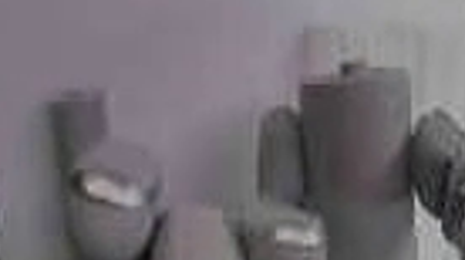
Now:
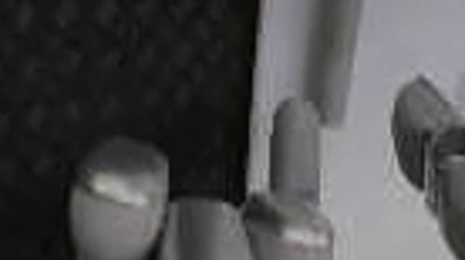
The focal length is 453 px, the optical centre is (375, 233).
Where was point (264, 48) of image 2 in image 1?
[9, 258]
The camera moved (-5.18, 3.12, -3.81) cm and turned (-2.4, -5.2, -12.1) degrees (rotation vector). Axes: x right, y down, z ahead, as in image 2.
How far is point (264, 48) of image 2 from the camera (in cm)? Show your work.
Same point in image 1: (9, 258)
Lens distortion: too large to triangulate
Depth ≈ 14.7 cm
